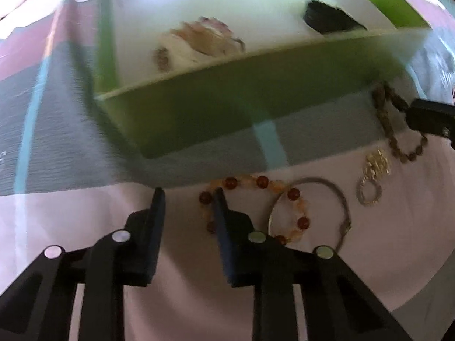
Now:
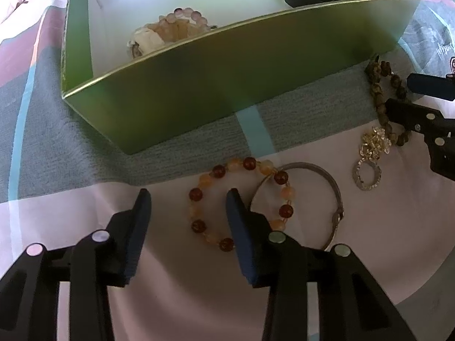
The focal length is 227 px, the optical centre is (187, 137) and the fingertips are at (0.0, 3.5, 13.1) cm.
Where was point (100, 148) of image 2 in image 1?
[119, 150]
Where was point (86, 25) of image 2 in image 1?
[109, 24]
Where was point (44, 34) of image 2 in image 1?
[60, 27]
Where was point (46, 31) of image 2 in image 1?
[62, 24]
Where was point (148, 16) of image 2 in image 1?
[171, 21]
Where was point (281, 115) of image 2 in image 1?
[296, 132]
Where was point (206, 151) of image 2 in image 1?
[223, 161]
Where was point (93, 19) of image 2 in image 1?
[116, 18]
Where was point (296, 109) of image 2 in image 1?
[309, 127]
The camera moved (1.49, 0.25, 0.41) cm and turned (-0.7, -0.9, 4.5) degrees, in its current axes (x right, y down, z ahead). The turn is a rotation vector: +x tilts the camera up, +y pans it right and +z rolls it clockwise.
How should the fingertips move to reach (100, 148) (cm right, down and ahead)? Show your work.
Match in image 1: (119, 150)
Lens distortion: too large to triangulate
Depth: about 14.1 cm
Right of the camera: about -5.7 cm
Down from the camera: about 0.8 cm
Offset = (right, down, depth) - fingertips = (-5.7, 0.8, 14.1) - (0.0, 3.5, 13.1) = (-5.7, -2.7, 1.0) cm
If I closed now, would that point be between the fingertips? no
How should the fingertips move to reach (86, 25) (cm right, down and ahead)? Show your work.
Match in image 1: (109, 24)
Lens distortion: too large to triangulate
Depth: about 14.4 cm
Right of the camera: about -7.6 cm
Down from the camera: about -8.4 cm
Offset = (right, down, depth) - fingertips = (-7.6, -8.4, 14.4) - (0.0, 3.5, 13.1) = (-7.6, -11.9, 1.3) cm
If I closed now, would that point be between the fingertips? no
